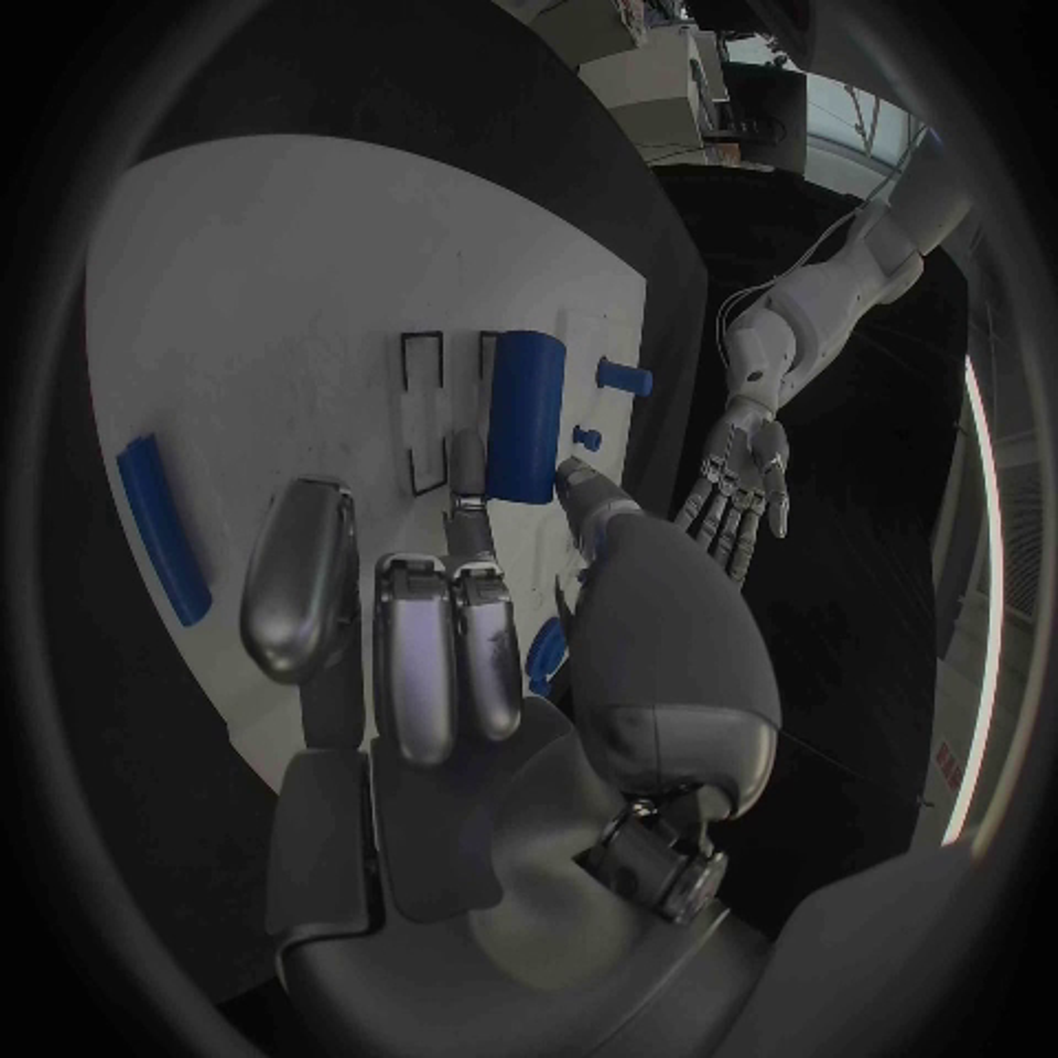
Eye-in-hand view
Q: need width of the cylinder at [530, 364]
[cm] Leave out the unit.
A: 2.9
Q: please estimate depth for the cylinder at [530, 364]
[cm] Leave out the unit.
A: 11.3
